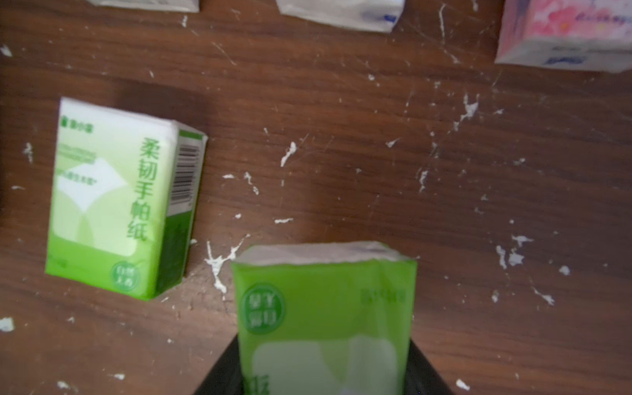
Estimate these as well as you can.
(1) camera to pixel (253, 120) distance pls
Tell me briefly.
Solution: Roughly 12.7 cm from the viewpoint.
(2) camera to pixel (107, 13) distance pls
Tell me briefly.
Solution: Roughly 12.3 cm from the viewpoint.
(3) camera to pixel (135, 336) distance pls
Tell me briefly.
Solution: Roughly 14.1 cm from the viewpoint.
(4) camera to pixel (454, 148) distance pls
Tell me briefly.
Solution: Roughly 12.6 cm from the viewpoint.
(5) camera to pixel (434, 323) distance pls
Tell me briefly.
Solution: Roughly 13.6 cm from the viewpoint.
